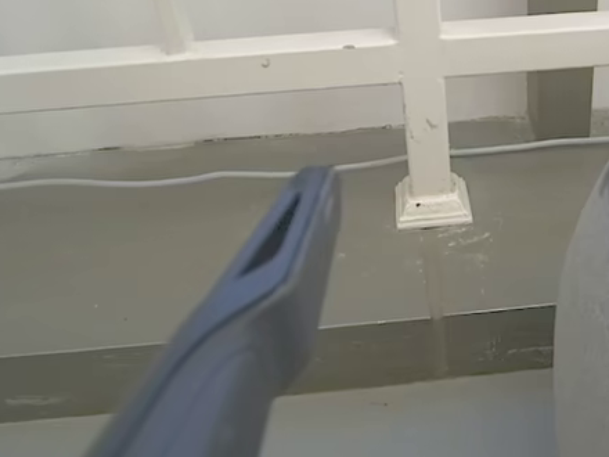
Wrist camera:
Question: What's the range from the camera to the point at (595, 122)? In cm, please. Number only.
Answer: 76.9

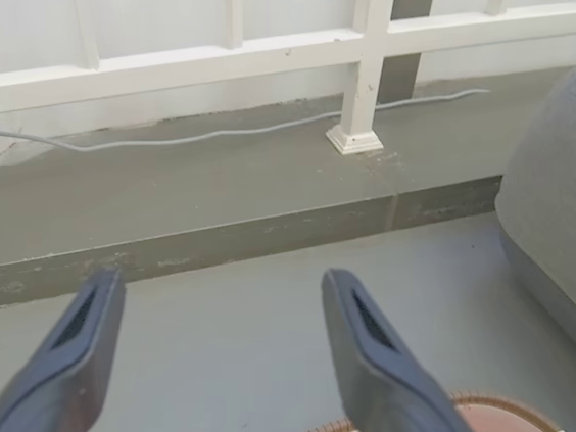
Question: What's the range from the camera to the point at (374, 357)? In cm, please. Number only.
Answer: 8.6

